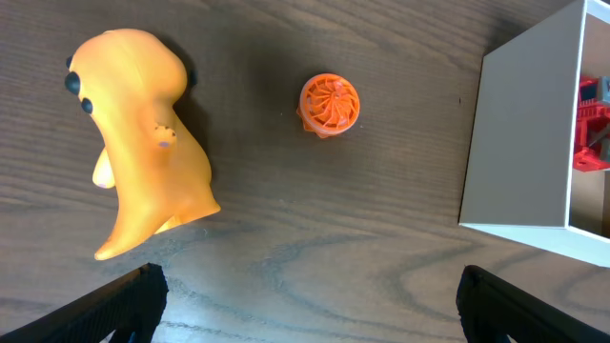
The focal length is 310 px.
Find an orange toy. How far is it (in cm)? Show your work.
Pixel: (126, 79)
Edge pixels: (110, 30), (157, 233)
Size in pixels = √((157 − 110)² + (233 − 30)²) = 208 px
Physical size ≈ 13.0 cm
Distance = focal length × physical size ÷ size in pixels = 310 × 13.0 ÷ 208 = 19.4 cm
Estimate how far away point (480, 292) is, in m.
0.082
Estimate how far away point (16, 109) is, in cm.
22.2
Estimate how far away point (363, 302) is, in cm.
26.7
